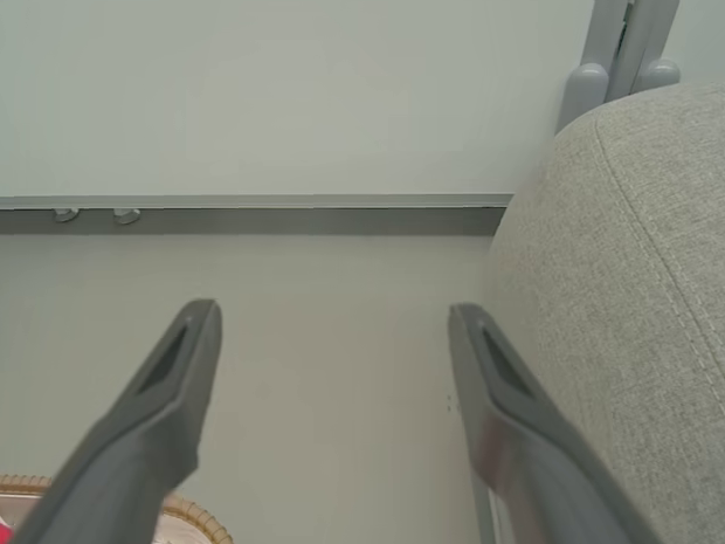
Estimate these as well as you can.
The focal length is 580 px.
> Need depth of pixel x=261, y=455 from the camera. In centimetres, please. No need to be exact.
Roughly 53 cm
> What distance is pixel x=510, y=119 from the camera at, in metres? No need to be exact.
Roughly 0.63 m
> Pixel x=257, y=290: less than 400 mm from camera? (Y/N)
N
